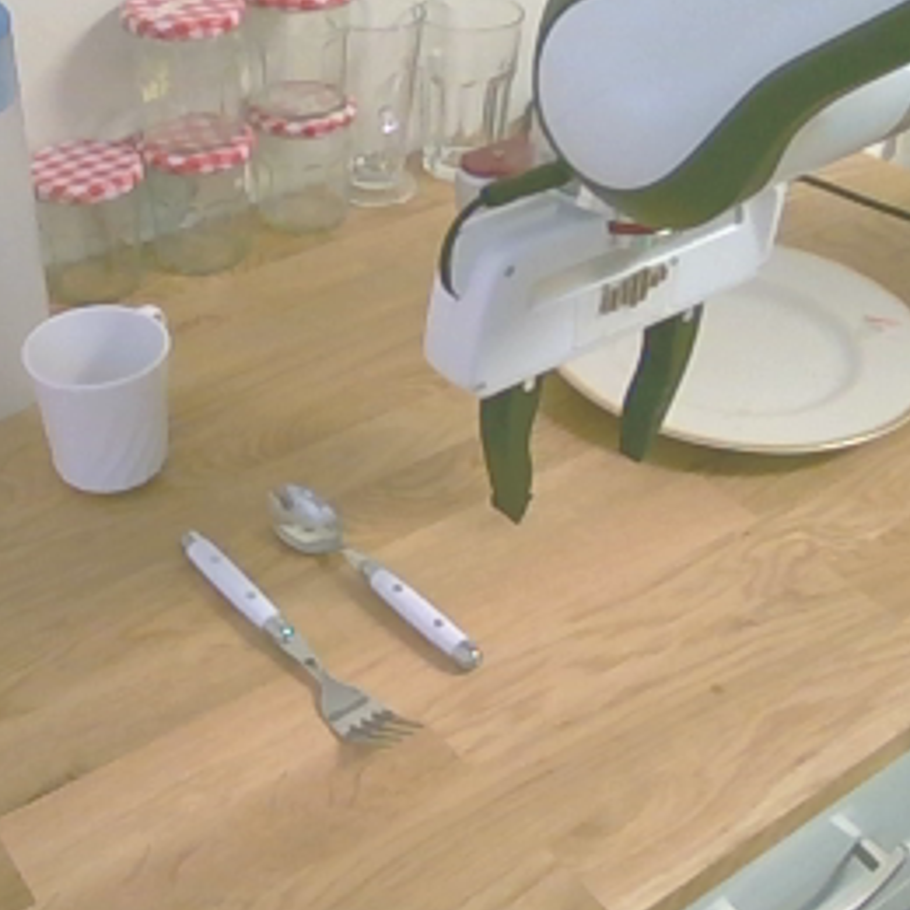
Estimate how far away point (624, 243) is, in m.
0.615
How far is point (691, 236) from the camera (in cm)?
64.2
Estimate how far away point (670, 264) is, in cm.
63.9
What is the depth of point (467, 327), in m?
0.583
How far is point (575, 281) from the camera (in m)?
0.608
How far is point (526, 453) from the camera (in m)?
0.661
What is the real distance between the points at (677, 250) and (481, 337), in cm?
11.9
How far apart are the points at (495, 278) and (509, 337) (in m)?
0.035
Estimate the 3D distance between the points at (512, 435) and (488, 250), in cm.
11.6
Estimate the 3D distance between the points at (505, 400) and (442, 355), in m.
0.056
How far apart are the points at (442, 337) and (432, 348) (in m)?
0.010
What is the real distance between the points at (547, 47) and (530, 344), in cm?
17.9
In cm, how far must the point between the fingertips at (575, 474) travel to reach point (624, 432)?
4.1
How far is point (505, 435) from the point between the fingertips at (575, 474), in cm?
7.5
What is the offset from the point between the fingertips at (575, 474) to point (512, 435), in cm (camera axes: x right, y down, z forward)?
-4.2, -2.0, -6.2
